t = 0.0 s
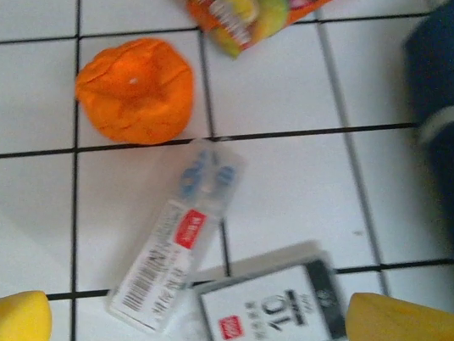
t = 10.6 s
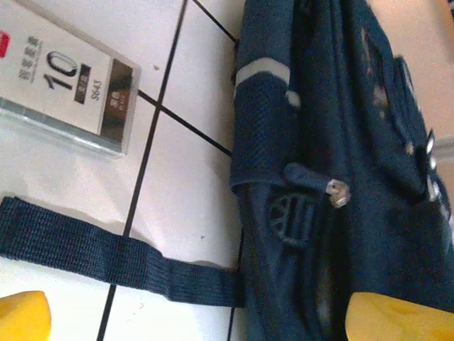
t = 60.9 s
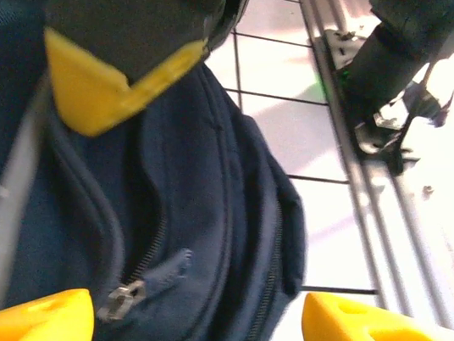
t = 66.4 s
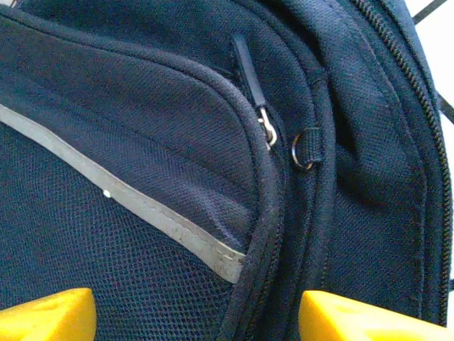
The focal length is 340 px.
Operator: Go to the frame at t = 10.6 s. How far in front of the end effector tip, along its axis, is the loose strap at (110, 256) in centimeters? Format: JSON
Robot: {"answer_cm": 6.8}
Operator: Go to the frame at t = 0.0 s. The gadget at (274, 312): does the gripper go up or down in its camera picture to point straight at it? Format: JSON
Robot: {"answer": "down"}
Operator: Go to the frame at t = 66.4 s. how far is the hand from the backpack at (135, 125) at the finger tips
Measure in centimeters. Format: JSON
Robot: {"answer_cm": 7.3}
